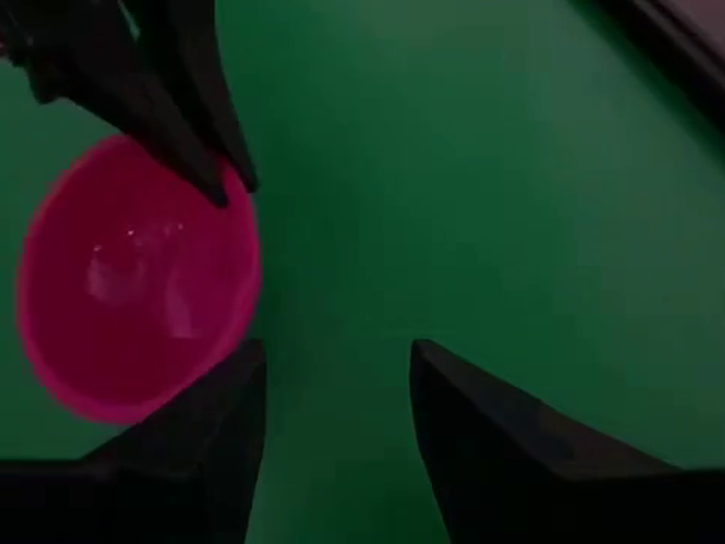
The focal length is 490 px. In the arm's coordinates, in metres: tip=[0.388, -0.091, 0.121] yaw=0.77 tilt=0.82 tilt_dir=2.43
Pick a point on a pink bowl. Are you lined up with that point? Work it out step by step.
Pink bowl: pixel (141, 266)
Going straight down, the gripper lands at: (340, 438)
Gap right in the image ≈ -0.087 m
Gap up in the image ≈ 0.070 m
Image right, in the arm's axes = (cos(yaw), sin(yaw)) = (cos(0.77), sin(0.77)) = (0.718, 0.696)
Image up, in the arm's axes = (-sin(yaw), cos(yaw)) = (-0.696, 0.718)
Move = gap right × image right + gap up × image up = -0.087 × (0.718, 0.696) + 0.070 × (-0.696, 0.718) = (-0.111, -0.010) m
Goal = tip + move = (0.388, -0.091) + (-0.111, -0.010) = (0.277, -0.101) m
Length of the move = √((-0.111)² + (-0.010)²) = 0.111 m
Lined up (within 0.02 m)? 0.111 ≥ 0.02, so no
